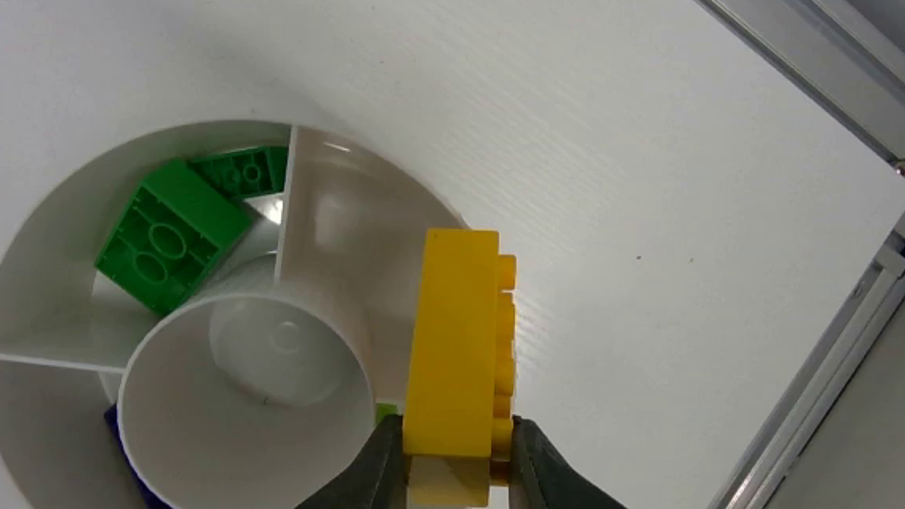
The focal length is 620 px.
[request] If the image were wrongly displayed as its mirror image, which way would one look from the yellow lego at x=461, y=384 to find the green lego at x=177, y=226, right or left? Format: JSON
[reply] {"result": "right"}
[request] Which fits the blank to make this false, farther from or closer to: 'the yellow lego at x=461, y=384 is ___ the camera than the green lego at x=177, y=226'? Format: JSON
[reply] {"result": "farther from"}
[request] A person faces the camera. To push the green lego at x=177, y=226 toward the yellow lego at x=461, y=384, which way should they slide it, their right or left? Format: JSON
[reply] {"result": "left"}
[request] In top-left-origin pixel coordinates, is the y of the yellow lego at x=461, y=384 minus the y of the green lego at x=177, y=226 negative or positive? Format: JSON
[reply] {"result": "positive"}
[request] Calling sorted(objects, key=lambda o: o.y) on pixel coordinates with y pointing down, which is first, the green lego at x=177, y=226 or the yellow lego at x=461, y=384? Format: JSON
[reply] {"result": "the green lego"}
